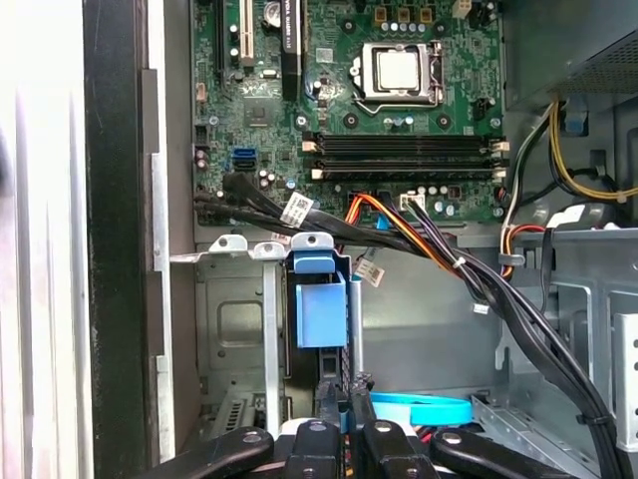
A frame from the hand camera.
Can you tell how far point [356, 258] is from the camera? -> Its depth is about 0.271 metres.
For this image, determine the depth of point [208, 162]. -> That's 0.295 metres.
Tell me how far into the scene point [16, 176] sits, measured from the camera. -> That's 0.300 metres.
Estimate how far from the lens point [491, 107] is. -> The camera is 0.315 metres from point [491, 107].
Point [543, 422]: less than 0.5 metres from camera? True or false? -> true
